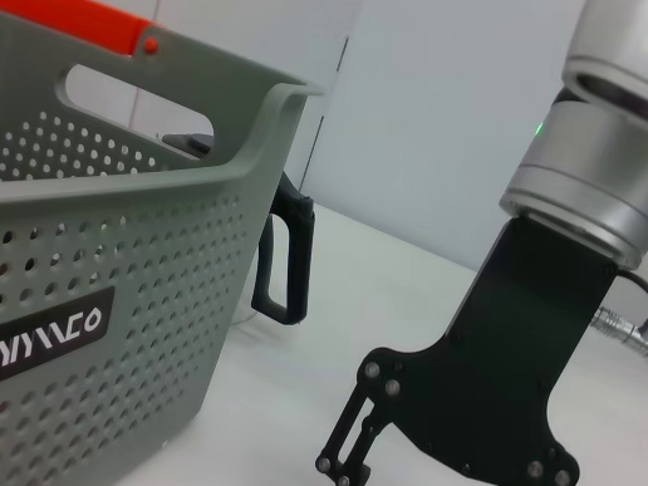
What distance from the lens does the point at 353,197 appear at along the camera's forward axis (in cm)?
101.6

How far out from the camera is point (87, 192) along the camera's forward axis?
22.6 centimetres

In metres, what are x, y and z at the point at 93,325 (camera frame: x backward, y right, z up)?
(-0.271, -0.082, -0.030)

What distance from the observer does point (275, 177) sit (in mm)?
372

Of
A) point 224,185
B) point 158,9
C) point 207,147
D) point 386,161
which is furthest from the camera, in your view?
point 386,161

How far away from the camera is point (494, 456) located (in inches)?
10.88

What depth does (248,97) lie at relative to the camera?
0.412m

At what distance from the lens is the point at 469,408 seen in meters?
0.279

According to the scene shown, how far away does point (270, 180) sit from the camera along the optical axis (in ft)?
1.201

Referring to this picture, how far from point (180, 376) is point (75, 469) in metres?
0.071

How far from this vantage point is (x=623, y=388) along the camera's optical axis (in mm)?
712

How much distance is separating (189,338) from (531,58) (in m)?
0.676

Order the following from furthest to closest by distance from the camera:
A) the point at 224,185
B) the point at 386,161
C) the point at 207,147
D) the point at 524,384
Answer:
the point at 386,161 > the point at 207,147 > the point at 224,185 > the point at 524,384

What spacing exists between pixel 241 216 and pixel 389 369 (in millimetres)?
109

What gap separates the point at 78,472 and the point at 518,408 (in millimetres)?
174

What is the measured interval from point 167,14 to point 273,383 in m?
0.347

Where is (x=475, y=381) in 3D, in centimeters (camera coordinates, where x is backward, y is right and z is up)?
(-27.9, 5.5, -5.0)

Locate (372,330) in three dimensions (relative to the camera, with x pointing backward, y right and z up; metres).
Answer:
(-0.644, 0.041, -0.074)

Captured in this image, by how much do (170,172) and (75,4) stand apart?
0.753 ft

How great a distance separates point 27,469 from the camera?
0.270 m

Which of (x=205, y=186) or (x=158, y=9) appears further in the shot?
(x=158, y=9)

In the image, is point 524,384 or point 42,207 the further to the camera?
point 524,384

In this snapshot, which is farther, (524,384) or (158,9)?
(158,9)
